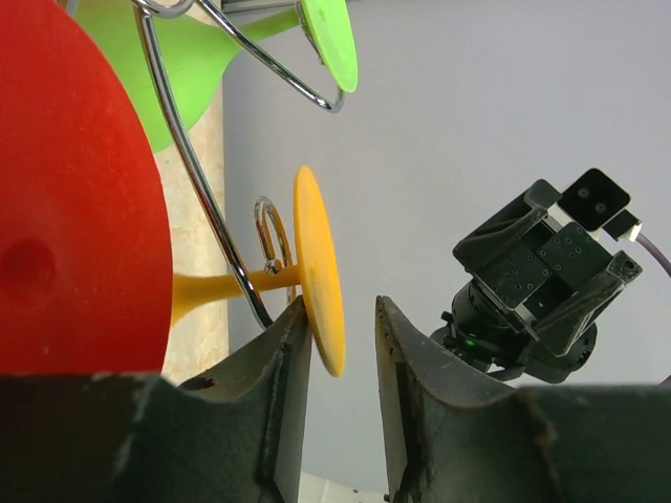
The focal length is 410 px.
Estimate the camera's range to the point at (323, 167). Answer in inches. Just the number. 31.1
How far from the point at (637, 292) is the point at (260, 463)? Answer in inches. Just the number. 31.4
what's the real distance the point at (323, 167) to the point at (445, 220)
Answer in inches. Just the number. 9.9
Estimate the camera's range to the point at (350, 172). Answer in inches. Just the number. 30.6
